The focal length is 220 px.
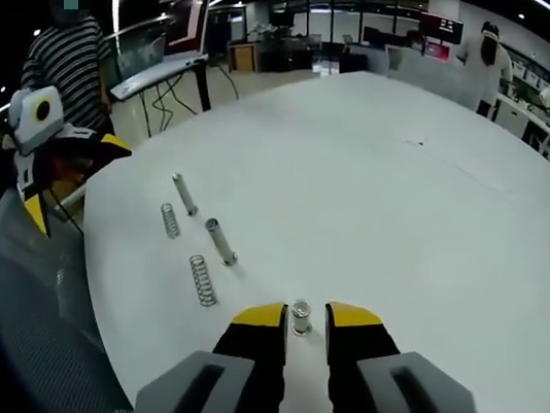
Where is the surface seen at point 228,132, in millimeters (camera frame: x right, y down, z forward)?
(-101, -155, 434)

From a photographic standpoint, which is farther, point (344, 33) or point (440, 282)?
point (344, 33)

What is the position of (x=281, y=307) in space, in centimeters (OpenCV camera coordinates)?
(0.2, 5.0, 10.0)

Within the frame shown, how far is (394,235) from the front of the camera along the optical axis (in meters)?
0.215

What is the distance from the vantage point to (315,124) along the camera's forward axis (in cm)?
42.9

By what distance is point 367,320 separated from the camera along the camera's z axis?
0.257 feet

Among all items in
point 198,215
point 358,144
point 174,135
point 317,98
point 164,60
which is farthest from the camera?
point 164,60

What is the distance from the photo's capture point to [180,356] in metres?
0.147

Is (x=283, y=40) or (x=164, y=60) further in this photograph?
(x=283, y=40)

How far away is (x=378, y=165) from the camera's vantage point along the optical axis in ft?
1.018

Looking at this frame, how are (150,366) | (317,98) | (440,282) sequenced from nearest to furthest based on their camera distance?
(150,366) → (440,282) → (317,98)

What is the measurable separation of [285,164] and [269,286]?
19.5 cm

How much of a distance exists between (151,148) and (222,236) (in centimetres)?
37.6

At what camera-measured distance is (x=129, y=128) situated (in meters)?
2.356

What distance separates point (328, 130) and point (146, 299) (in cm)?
40.7

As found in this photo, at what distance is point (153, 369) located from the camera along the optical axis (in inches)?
5.33

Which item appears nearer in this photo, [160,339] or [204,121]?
[160,339]

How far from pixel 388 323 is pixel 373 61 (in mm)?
4453

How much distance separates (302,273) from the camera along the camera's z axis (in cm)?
19.9

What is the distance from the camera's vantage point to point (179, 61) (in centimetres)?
50.8

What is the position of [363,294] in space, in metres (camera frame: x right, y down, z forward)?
(0.078, 0.080, 0.175)

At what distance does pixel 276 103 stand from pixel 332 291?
1.653 feet

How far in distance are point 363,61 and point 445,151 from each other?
4210 mm
